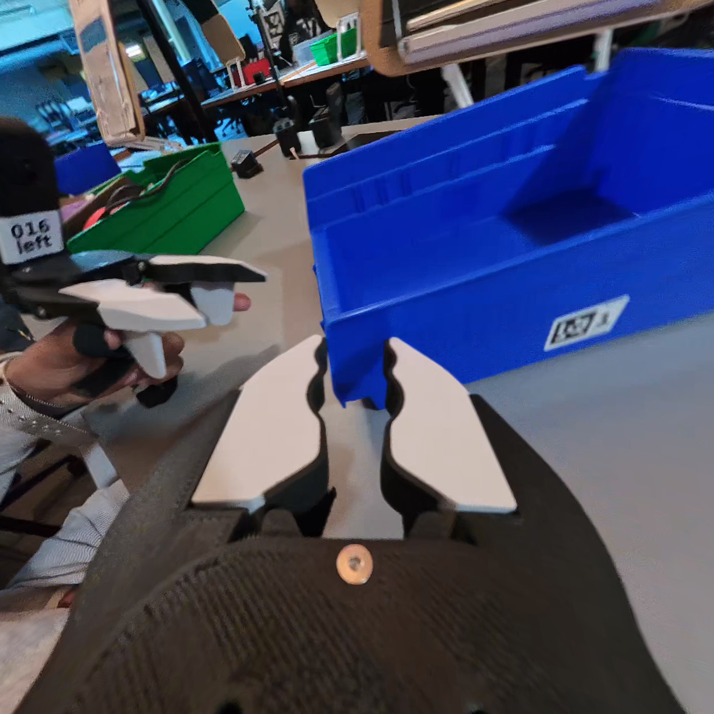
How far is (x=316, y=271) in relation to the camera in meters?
0.23

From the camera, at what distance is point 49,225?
209 mm

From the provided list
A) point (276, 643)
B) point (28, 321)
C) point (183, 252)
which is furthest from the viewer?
point (28, 321)

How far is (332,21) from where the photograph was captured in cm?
162.8

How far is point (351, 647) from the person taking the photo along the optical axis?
0.137 ft

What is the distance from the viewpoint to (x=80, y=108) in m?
4.65

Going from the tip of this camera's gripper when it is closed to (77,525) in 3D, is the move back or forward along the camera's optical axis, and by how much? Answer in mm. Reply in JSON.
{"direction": "forward", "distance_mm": 168}

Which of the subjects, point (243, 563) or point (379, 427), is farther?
point (379, 427)

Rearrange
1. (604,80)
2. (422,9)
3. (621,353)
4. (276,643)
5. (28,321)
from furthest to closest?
(28,321)
(422,9)
(604,80)
(621,353)
(276,643)

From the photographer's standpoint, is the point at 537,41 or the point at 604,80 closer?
the point at 604,80

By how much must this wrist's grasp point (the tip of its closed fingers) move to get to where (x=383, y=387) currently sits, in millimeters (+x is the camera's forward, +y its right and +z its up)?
(30, 16, -25)

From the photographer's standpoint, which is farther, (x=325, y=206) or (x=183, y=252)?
(x=183, y=252)

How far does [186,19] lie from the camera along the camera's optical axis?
4.67m

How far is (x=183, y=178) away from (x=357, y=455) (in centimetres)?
46.4

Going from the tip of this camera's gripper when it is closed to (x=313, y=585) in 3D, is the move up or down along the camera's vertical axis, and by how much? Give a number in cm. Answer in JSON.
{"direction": "down", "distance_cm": 4.3}

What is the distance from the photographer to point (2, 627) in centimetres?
20.0

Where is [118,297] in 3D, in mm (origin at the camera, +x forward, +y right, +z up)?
(170, -135, 34)

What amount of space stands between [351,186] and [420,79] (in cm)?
182.1

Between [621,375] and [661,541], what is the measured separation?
9.0 centimetres

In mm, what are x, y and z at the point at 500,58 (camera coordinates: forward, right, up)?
(2236, 1073, 2227)

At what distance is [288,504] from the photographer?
0.226 ft

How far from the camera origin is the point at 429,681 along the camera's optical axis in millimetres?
39

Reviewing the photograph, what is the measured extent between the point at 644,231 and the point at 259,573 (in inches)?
6.91

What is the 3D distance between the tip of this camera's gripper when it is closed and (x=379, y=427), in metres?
0.08

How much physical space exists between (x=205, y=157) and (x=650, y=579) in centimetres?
62.0

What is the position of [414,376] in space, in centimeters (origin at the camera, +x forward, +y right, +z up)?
(10.3, 2.0, -0.7)

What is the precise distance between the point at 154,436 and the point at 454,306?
261 millimetres
